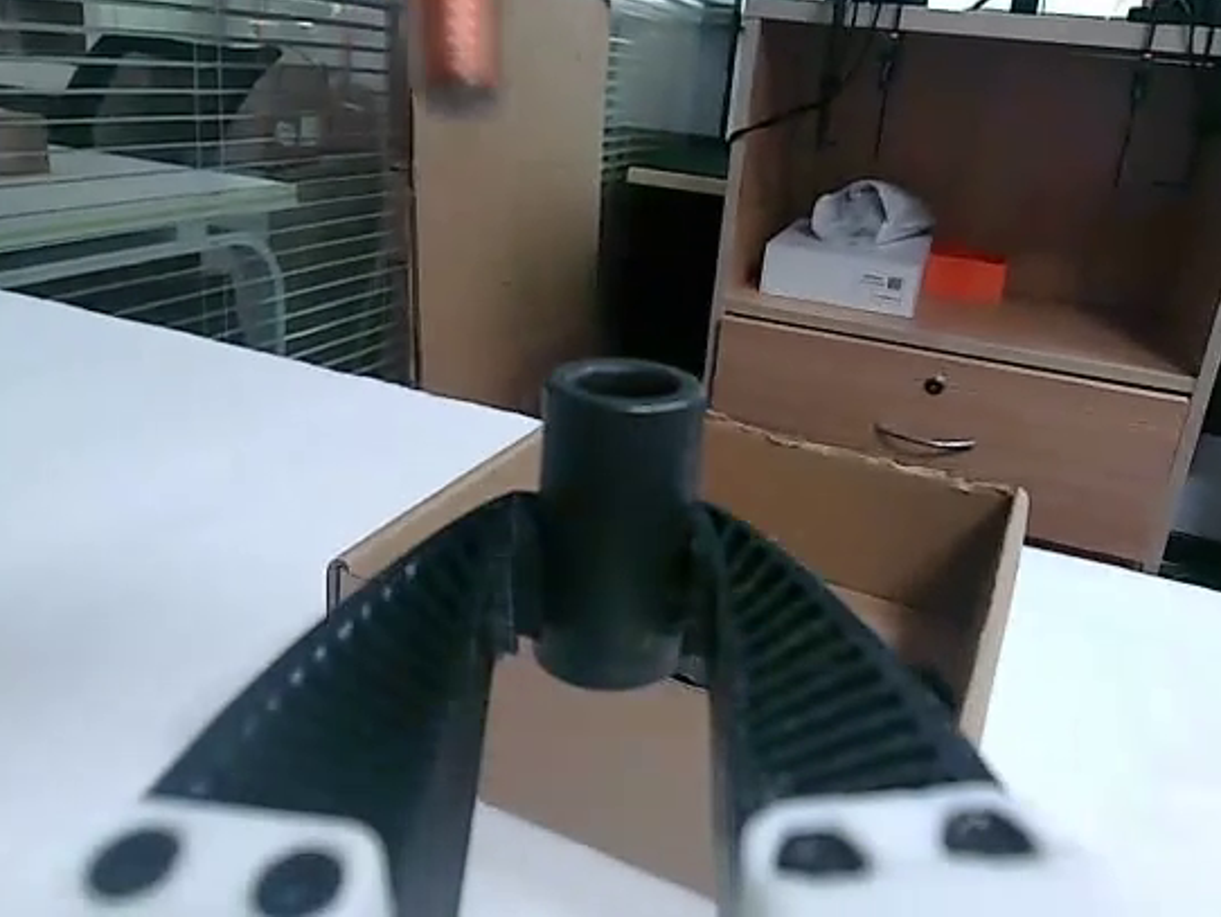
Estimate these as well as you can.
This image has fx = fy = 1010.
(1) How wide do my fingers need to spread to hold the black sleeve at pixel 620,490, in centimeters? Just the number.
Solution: 1.8
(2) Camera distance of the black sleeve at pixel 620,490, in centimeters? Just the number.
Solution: 11.7
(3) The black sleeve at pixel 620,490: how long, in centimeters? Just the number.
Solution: 4.1
